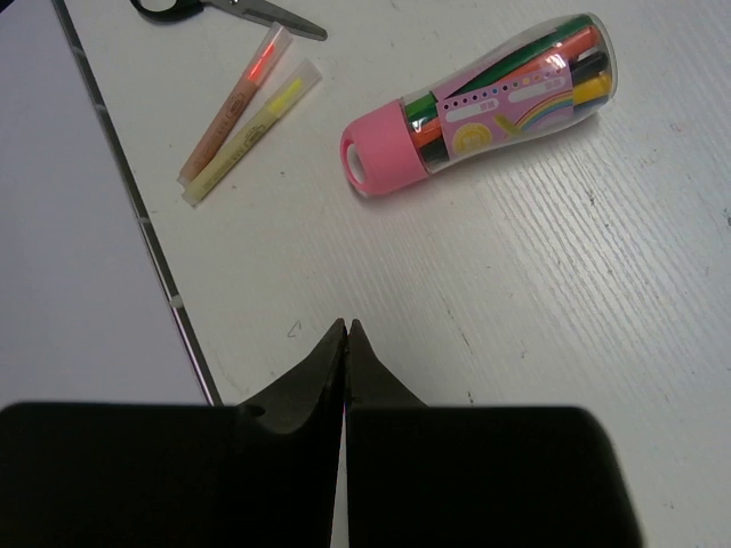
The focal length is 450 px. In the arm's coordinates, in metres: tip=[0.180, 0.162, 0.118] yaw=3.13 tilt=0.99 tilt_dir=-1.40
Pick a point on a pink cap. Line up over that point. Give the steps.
Pink cap: at (377, 142)
Where the gripper would land: (407, 324)
Error right in the picture ≈ -0.007 m
Error up in the picture ≈ 0.091 m
Picture right, in the arm's axes = (cos(yaw), sin(yaw)) = (cos(3.13), sin(3.13)) = (-1.000, 0.012)
Picture up, in the arm's axes = (-sin(yaw), cos(yaw)) = (-0.012, -1.000)
Move = error right × picture right + error up × picture up = -0.007 × (-1.000, 0.012) + 0.091 × (-0.012, -1.000) = (0.006, -0.091) m
Target = tip + move = (0.180, 0.162) + (0.006, -0.091) = (0.186, 0.071) m
Length of the move = √(0.006² + (-0.091)²) = 0.091 m
Lined up to begin with (within 0.02 m)? 0.091 ≥ 0.02, so no
